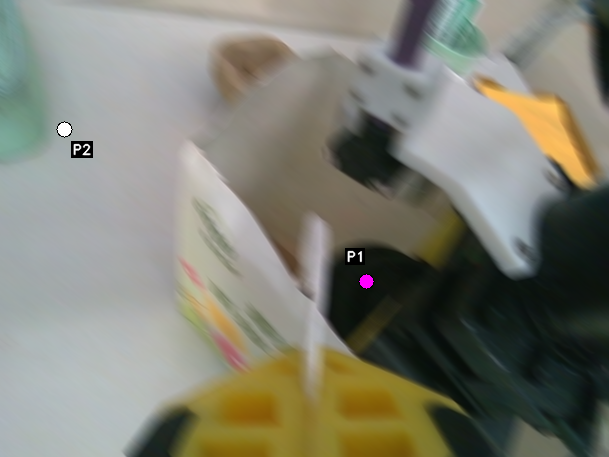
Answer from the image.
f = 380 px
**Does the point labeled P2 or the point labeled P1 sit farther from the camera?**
the point labeled P2

